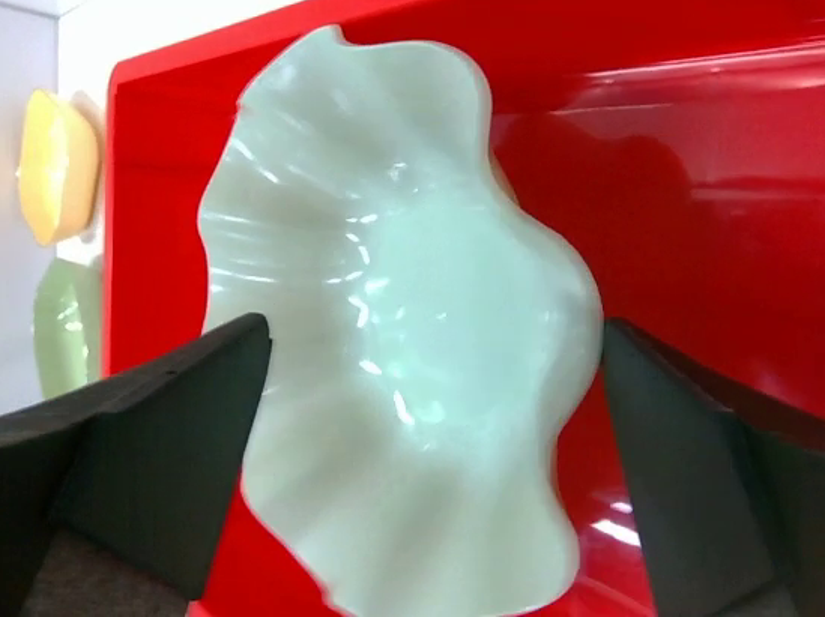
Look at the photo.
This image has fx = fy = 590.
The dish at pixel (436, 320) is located 0.070 meters from the end effector's fingertips.
